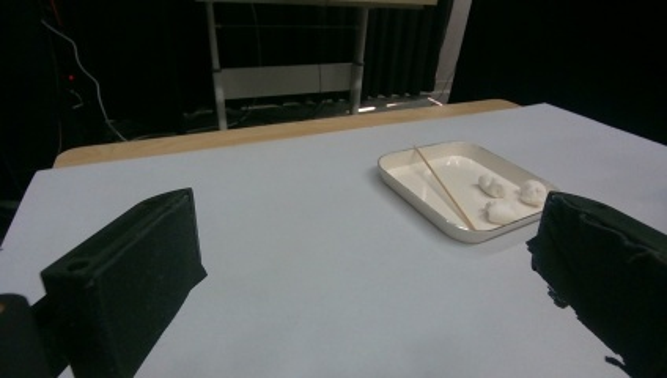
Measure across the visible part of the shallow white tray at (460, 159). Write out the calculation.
Real size: about 15.6 cm
Edge pixels: (392, 152), (526, 223)
Apparent size = sqrt((526 - 392)^2 + (223 - 152)^2) = 152 px
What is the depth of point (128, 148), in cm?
44.9
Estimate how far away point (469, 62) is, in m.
1.364
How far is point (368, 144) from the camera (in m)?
0.455
